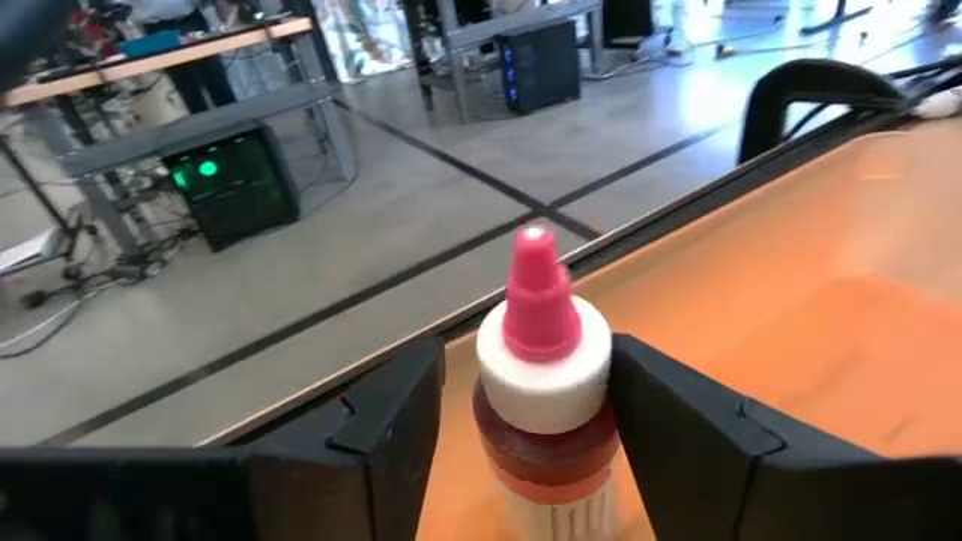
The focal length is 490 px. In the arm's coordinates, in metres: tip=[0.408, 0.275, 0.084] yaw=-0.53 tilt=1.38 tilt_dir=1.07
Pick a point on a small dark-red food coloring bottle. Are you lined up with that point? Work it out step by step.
Small dark-red food coloring bottle: at (544, 438)
Where the gripper would land, going straight down: (529, 360)
Gap right in the image ~ 0.002 m
Gap up in the image ~ -0.017 m
Image right, in the arm's axes = (cos(yaw), sin(yaw)) = (cos(-0.53), sin(-0.53)) = (0.863, -0.506)
Image up, in the arm's axes = (-sin(yaw), cos(yaw)) = (0.506, 0.863)
Move = gap right * image right + gap up * image up = 0.002 * (0.863, -0.506) + (-0.017) * (0.506, 0.863) = (-0.007, -0.016) m
Target = tip + move = (0.408, 0.275) + (-0.007, -0.016) = (0.401, 0.259) m
Distance to move = sqrt((-0.007)**2 + (-0.016)**2) = 0.017 m
Lined up (within 0.02 m)? 0.017 < 0.02, so yes
